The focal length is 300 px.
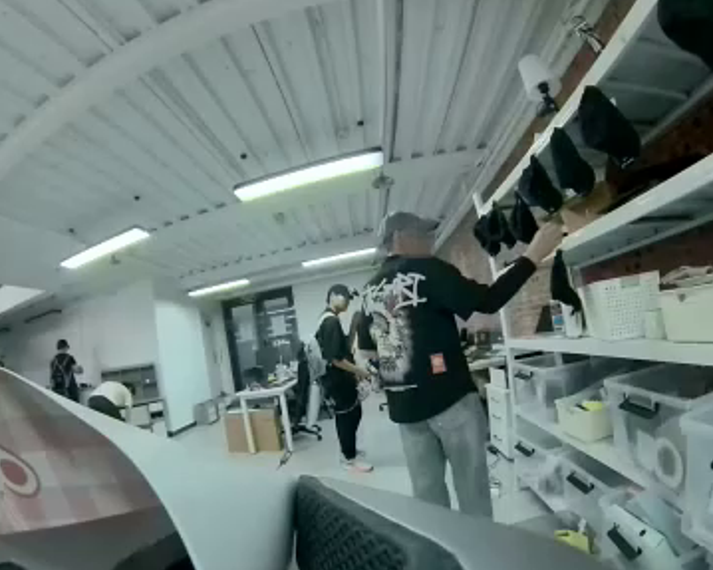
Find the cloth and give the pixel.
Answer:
[42, 463]

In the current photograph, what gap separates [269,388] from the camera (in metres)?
3.274

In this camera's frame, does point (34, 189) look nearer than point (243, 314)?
Yes

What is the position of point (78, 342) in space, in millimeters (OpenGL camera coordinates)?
(-4938, -876, -3912)

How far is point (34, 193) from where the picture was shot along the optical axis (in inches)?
66.26

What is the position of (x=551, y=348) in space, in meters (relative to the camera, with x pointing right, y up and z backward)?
(0.935, -0.271, -1.331)

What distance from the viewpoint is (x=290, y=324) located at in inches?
194.50

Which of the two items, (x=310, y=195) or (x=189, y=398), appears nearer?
(x=310, y=195)

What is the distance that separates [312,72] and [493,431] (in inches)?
118.78

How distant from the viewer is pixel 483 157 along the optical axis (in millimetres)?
2844

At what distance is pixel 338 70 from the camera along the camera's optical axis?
5.946ft

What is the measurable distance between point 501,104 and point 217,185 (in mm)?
2628

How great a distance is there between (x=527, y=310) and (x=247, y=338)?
413.0cm

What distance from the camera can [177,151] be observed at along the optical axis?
206.9 centimetres

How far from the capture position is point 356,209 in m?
4.030

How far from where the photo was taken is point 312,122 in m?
2.239

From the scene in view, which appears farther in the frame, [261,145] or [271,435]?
[271,435]

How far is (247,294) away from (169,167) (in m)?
3.080
